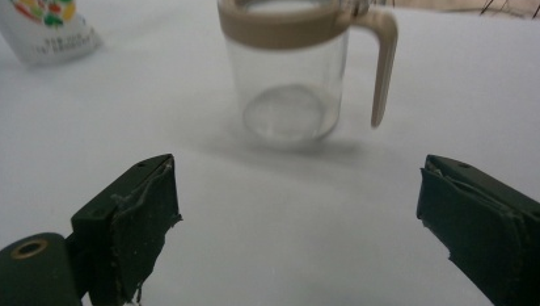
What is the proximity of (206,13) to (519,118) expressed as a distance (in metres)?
0.367

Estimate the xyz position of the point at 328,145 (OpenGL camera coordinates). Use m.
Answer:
(0.043, 0.006, -0.209)

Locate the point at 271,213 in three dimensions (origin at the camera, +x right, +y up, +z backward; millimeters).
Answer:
(1, -37, -175)

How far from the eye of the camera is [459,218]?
7.5 centimetres

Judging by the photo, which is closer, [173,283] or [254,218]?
[173,283]

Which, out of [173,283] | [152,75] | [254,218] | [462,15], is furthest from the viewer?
[462,15]

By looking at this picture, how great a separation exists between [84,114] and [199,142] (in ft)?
0.394

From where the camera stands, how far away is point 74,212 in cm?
18.4

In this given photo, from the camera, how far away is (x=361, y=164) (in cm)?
19.4

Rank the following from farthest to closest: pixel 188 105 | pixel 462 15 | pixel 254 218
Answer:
1. pixel 462 15
2. pixel 188 105
3. pixel 254 218

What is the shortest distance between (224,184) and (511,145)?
201 mm

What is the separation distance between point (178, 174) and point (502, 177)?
21.3 cm

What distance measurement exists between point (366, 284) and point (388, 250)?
2.3 cm

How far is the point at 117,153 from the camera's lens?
0.219 meters

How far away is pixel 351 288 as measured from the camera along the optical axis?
143 millimetres

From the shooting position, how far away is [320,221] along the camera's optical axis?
6.64 inches

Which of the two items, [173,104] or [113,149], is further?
[173,104]

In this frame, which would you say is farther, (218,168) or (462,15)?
(462,15)

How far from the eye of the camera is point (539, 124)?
20.7cm

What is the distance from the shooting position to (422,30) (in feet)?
1.028

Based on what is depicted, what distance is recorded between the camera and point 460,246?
7.6cm

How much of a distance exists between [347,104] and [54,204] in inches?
8.95

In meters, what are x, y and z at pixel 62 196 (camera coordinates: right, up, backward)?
(-0.141, -0.029, -0.194)
